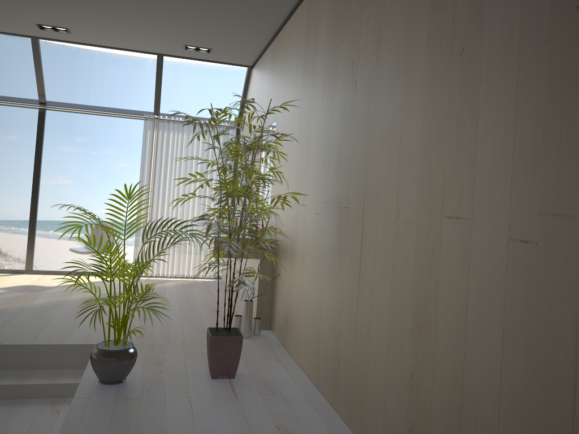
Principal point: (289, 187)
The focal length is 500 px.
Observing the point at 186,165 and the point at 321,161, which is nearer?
the point at 321,161

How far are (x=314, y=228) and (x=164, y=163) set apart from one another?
147 inches

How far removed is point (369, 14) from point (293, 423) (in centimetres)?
213

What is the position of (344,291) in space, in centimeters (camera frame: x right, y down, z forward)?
(30, 56, 269)

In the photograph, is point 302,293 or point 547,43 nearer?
point 547,43

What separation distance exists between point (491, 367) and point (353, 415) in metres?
1.15

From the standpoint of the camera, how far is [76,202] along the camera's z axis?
15790 millimetres

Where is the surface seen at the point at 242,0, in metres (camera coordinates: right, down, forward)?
(-0.39, -1.56, 4.19)

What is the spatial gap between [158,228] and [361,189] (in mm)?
1236

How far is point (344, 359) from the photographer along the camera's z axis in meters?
2.62

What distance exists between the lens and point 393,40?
233 cm

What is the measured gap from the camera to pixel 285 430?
7.91 feet

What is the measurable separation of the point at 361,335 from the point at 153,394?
1207 mm

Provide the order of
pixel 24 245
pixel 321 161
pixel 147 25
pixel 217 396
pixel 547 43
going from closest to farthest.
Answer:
pixel 547 43 → pixel 217 396 → pixel 321 161 → pixel 147 25 → pixel 24 245

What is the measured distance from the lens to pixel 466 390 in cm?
161

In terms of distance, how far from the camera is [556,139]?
1319 mm

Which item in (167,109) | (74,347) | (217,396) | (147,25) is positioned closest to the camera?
(217,396)

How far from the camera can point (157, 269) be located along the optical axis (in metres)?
6.46

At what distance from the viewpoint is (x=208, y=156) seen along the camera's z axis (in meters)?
6.61

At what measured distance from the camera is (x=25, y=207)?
15155mm

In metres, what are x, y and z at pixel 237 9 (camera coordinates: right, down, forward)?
(-0.45, -1.56, 4.39)

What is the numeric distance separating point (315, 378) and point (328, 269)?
0.69m

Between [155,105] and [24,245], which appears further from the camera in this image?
[24,245]
